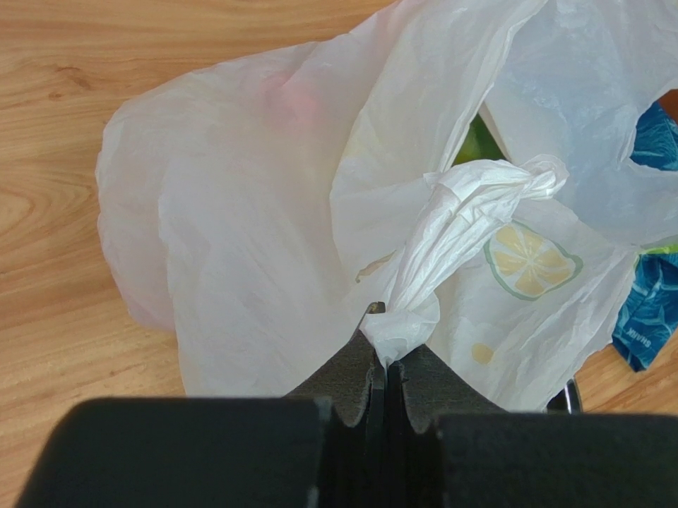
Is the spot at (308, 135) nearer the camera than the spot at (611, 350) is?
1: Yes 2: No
1
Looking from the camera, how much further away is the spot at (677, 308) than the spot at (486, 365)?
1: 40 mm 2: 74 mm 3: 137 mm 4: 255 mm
4
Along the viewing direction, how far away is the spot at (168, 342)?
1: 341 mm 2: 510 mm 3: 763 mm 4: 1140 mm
1
